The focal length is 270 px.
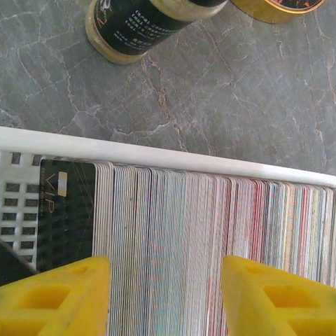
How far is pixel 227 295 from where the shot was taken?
88mm

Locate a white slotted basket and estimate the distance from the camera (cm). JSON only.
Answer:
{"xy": [150, 151], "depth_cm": 12.9}

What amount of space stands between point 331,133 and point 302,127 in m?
0.048

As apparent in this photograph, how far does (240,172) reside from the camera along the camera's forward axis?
15.8 centimetres

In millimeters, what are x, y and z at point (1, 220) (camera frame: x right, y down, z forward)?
(-78, 25, 126)

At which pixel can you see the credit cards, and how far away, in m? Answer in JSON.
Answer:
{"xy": [220, 231], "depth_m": 0.136}

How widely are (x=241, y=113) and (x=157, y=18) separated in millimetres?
125

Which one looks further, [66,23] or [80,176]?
[66,23]

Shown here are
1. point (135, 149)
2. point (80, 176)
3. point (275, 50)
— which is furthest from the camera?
point (275, 50)

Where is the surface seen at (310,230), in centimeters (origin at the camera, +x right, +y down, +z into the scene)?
(9.0, 4.0, 17.3)

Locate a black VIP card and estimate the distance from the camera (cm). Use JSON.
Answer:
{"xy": [66, 210], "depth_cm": 10.9}

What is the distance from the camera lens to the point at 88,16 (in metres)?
0.146

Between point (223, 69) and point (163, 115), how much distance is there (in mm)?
63

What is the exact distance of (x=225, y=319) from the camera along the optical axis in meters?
0.140

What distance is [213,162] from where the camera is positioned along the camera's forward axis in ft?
0.488

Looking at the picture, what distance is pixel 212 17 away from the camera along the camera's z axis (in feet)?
0.645

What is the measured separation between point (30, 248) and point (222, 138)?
14.5cm

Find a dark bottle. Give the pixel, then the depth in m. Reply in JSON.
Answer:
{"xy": [150, 21], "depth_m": 0.112}

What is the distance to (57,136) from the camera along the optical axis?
0.359 feet

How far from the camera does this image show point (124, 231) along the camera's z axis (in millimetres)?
111

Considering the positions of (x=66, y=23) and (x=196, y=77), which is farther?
(x=196, y=77)
